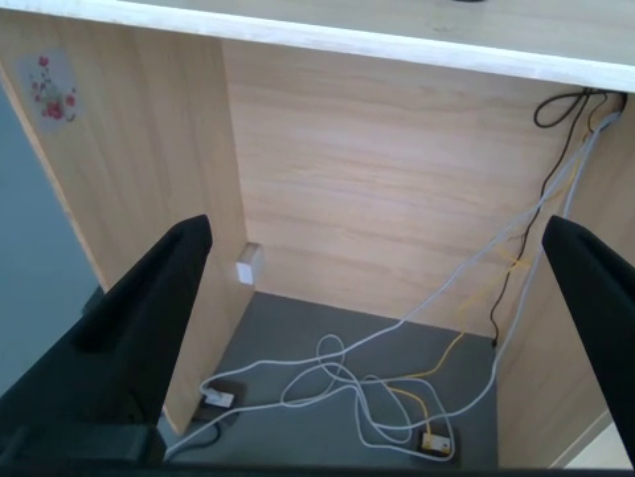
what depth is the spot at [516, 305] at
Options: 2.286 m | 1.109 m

1.109 m

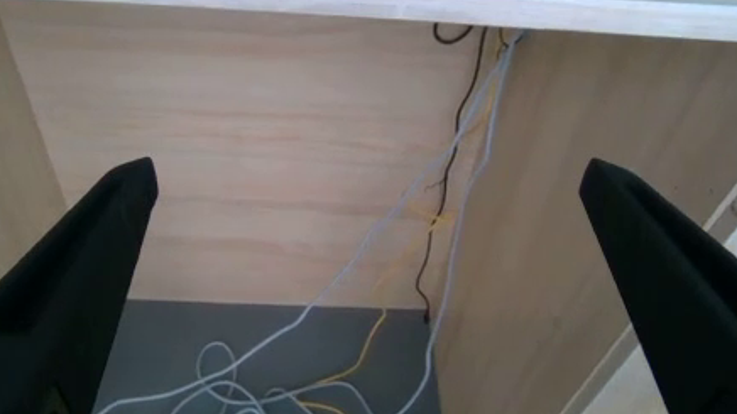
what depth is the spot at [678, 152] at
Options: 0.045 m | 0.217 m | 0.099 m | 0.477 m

0.477 m

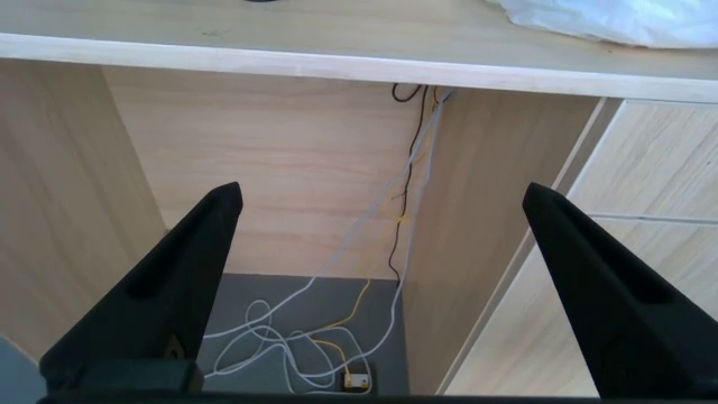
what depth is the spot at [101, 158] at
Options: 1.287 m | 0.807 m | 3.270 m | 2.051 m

0.807 m

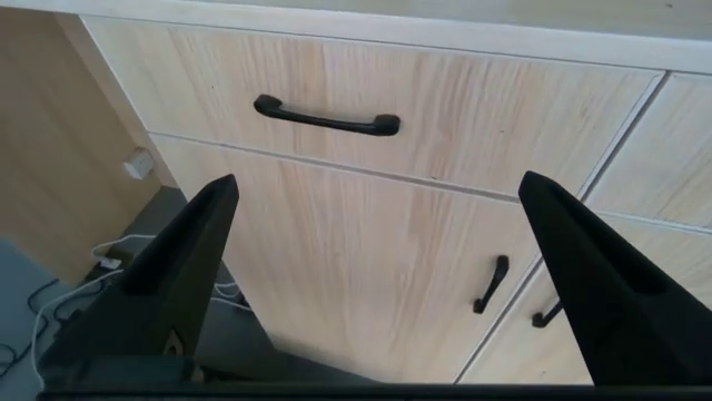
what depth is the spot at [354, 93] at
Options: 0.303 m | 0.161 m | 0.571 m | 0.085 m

0.303 m

